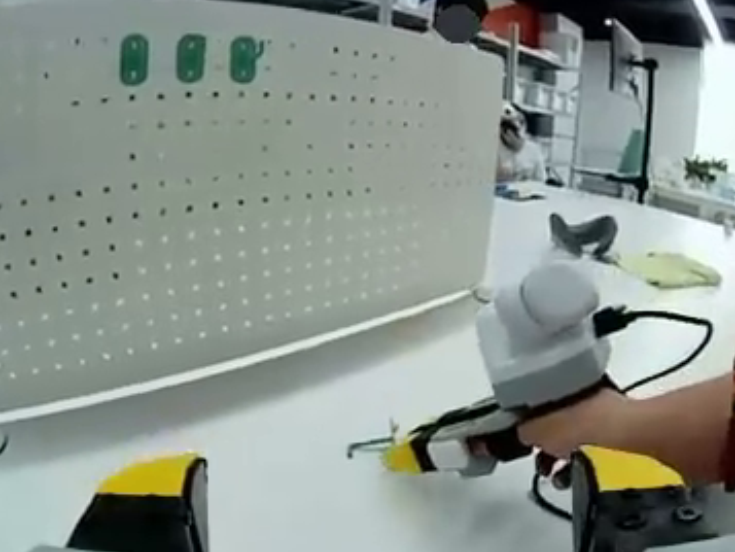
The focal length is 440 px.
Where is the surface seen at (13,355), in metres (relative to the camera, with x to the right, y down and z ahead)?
(-0.327, 0.078, 0.299)

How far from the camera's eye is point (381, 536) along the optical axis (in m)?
0.262

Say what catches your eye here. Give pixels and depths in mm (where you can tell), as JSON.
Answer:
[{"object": "hook", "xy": [361, 445], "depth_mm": 351}, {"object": "white pegboard mounting plate", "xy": [196, 194], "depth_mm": 374}, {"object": "black cable", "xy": [709, 330]}]

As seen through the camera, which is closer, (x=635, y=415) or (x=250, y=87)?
(x=635, y=415)

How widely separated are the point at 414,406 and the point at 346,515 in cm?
14.9

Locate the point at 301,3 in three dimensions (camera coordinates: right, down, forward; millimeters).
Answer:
(-447, -1775, 2427)

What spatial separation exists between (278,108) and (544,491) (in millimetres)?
415

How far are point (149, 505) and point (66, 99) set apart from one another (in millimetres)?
337

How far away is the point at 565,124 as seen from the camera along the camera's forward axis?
446.1cm

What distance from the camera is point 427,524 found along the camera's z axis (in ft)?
0.895

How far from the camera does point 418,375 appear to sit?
1.513ft

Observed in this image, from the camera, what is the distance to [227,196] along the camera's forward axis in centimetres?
39.4

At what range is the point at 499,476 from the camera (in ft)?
1.033

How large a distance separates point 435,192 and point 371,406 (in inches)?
11.64

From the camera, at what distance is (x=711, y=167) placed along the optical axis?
2874 mm

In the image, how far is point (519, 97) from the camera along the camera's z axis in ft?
12.152

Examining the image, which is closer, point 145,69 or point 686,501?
point 686,501

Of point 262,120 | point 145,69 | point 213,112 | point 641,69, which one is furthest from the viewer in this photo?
point 641,69
